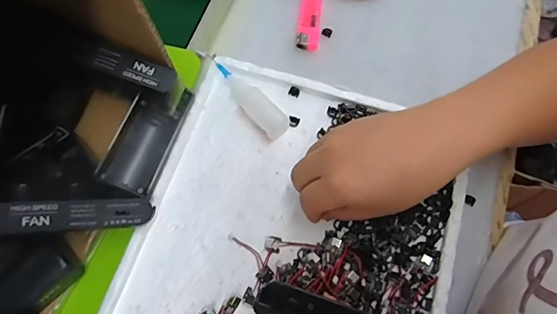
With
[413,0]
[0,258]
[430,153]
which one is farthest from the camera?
[413,0]

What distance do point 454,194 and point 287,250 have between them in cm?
14.8

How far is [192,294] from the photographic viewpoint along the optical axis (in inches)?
13.24

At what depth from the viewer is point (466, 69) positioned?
419 millimetres

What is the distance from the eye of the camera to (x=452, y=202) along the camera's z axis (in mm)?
350

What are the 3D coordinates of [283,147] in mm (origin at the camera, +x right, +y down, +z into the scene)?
(4, -9, 378)

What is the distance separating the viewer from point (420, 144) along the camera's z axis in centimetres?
28.0

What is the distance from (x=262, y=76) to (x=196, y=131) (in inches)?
3.16

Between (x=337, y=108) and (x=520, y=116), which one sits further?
(x=337, y=108)

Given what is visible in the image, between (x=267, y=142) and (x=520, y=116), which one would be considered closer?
(x=520, y=116)

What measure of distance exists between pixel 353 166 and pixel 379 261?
106 millimetres

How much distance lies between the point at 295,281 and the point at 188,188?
0.12m

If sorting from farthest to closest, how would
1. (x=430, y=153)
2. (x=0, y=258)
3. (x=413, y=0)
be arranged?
(x=413, y=0)
(x=0, y=258)
(x=430, y=153)

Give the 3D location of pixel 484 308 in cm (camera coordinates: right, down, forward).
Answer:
(13.8, 10.1, 28.0)

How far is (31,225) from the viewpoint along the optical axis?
11.94 inches

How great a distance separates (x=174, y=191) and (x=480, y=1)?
1.221ft

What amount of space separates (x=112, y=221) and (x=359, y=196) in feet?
0.62

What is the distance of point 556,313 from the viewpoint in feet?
0.70

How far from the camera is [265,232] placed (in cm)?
35.2

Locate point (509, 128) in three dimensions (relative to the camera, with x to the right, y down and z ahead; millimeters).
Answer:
(161, -20, 288)

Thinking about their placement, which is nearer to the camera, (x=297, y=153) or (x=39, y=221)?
(x=39, y=221)

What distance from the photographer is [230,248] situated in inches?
13.71

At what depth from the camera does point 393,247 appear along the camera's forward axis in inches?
13.54
